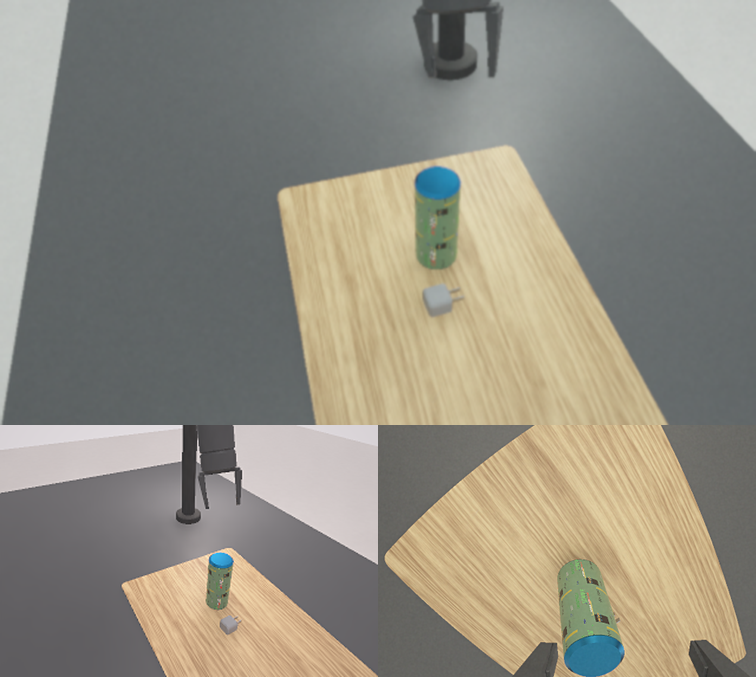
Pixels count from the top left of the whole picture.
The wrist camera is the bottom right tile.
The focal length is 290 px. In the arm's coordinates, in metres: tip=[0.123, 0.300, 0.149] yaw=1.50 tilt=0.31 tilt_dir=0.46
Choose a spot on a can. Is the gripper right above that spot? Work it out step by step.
Can: at (587, 621)
Where the gripper would land: (579, 502)
Offset right in the picture ~ -0.007 m (measured in the arm's xy plane; from this camera angle, the point appears right of the landing spot)
Offset up in the picture ~ -0.066 m
Picture right, in the arm's axes = (cos(yaw), sin(yaw)) = (cos(1.50), sin(1.50)) = (0.071, 0.997)
Picture up, in the arm's axes = (-sin(yaw), cos(yaw)) = (-0.997, 0.071)
Move = offset right * picture right + offset up * picture up = -0.007 * (0.071, 0.997) + (-0.066) * (-0.997, 0.071) = (0.065, -0.012) m
New position = tip + move = (0.123, 0.300) + (0.065, -0.012) = (0.188, 0.288) m
Length of the move = sqrt(0.065**2 + (-0.012)**2) = 0.066 m
Lined up (within 0.02 m)? 0.066 >= 0.02, so no
